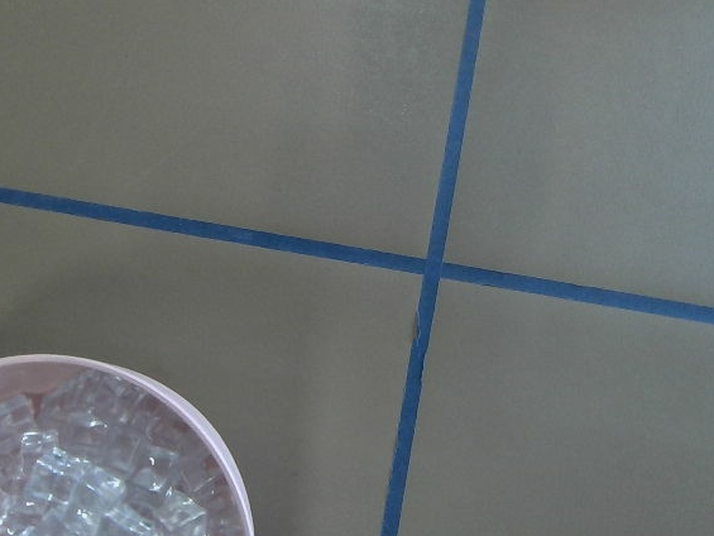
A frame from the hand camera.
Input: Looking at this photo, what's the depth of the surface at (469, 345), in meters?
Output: Approximately 0.367 m.
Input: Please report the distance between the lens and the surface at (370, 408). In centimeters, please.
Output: It's about 36.5 cm away.
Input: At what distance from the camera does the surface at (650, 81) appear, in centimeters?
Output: It's about 37.4 cm away.
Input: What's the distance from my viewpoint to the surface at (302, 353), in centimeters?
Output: It's about 36.7 cm away.
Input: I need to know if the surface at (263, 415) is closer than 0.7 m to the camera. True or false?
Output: true
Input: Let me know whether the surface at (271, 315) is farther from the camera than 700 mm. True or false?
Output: false
